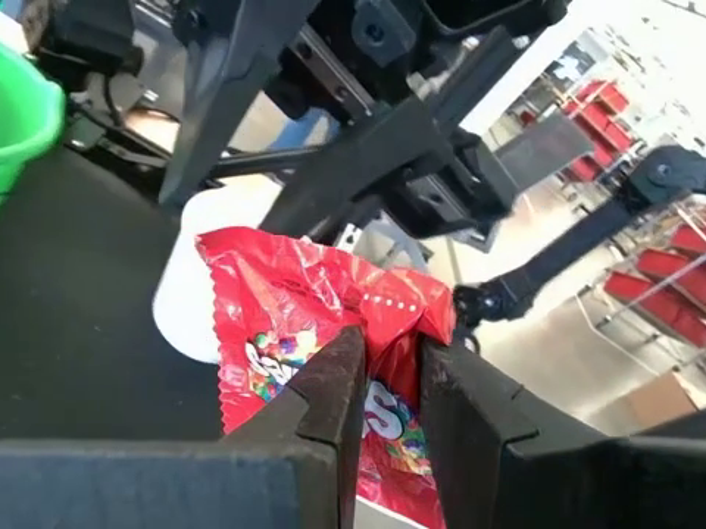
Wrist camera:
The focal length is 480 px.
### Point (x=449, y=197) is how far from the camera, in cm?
about 20.6 centimeters

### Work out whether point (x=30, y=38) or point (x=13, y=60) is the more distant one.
point (x=30, y=38)

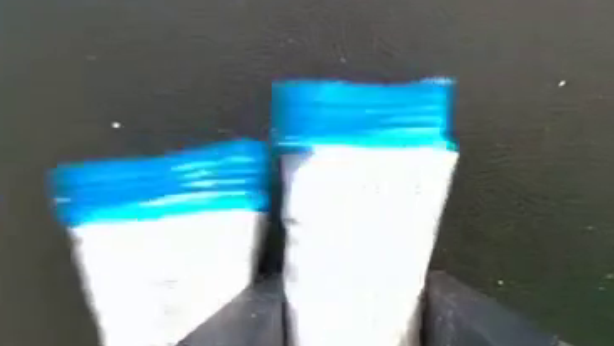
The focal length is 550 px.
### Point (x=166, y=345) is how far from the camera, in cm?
about 9.7 centimeters

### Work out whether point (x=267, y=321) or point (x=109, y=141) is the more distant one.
point (x=109, y=141)

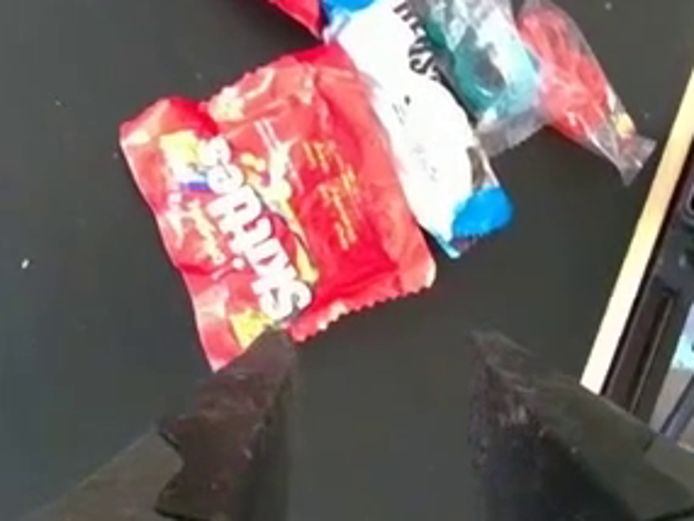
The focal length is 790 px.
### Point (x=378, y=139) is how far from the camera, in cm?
about 23.8 centimeters

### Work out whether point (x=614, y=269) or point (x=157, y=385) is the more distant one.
point (x=614, y=269)

